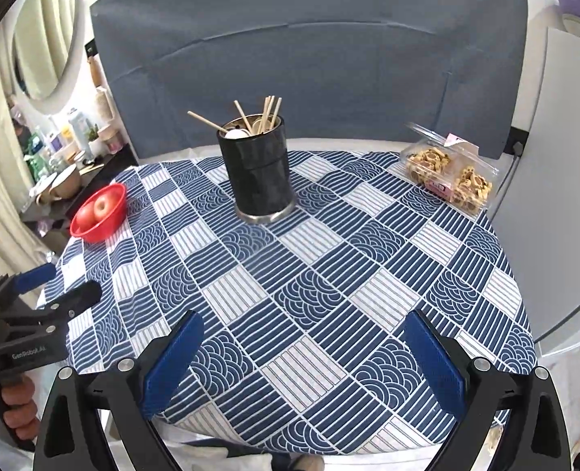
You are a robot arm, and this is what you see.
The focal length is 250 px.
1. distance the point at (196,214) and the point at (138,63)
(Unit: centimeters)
50.1 centimeters
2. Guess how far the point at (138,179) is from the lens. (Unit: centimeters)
62.0 centimeters
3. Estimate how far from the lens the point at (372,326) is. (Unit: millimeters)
288 millimeters
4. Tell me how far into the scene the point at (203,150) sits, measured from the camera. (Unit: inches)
27.1 inches
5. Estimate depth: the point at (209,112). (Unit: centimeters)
59.5 centimeters
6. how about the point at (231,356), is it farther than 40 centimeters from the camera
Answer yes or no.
No
